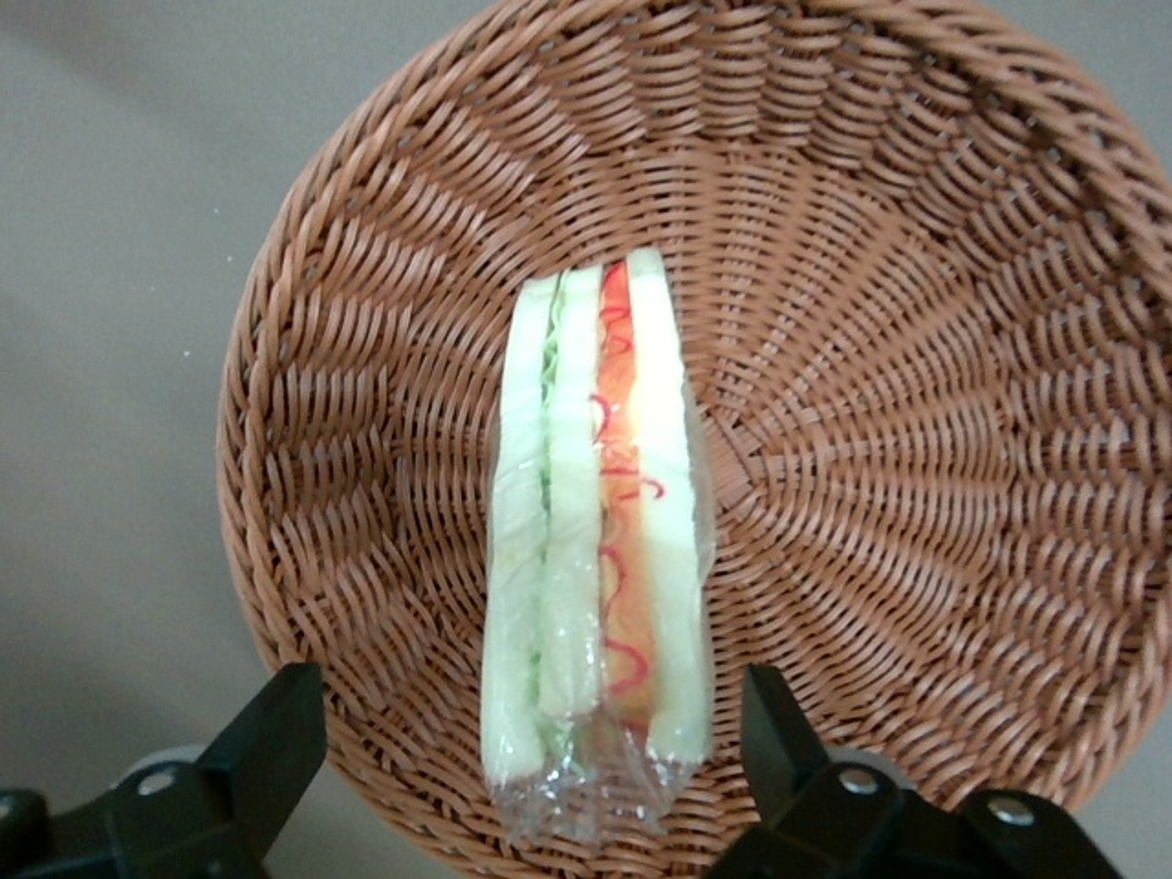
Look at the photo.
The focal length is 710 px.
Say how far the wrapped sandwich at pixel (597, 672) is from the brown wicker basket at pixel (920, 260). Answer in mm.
176 millimeters
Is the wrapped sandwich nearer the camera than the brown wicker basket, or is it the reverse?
the wrapped sandwich
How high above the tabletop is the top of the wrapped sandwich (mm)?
125 millimeters
